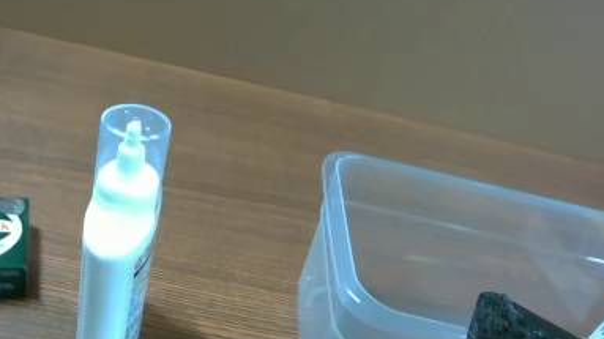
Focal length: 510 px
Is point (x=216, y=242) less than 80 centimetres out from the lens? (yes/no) yes
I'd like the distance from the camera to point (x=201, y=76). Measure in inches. 23.1 inches from the camera.
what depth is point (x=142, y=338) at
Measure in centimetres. Estimated at 28.0 centimetres.
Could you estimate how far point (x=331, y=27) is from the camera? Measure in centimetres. 57.6 centimetres or so.
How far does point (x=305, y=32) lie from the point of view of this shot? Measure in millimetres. Point (x=305, y=32) sits about 578 millimetres away.
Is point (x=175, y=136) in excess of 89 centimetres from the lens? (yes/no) no
